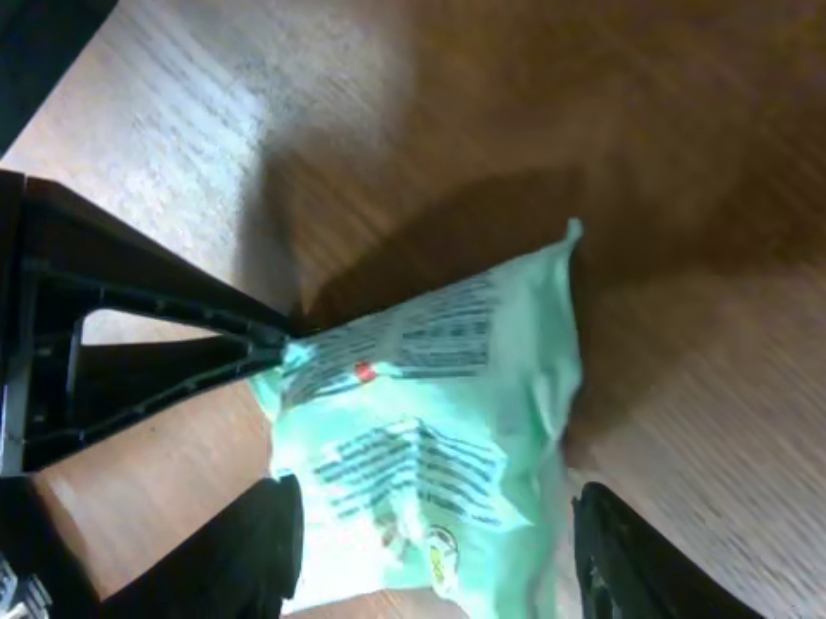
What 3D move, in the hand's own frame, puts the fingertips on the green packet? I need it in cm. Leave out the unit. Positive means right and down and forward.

(-0.2, -0.3, 3.0)

